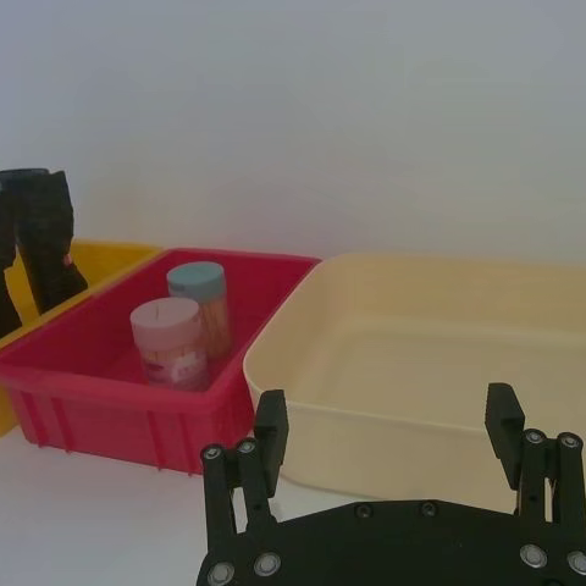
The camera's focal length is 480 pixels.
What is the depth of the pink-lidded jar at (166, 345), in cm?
34.5
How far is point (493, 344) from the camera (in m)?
0.478
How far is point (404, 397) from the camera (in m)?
0.405
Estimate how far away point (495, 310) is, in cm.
49.0
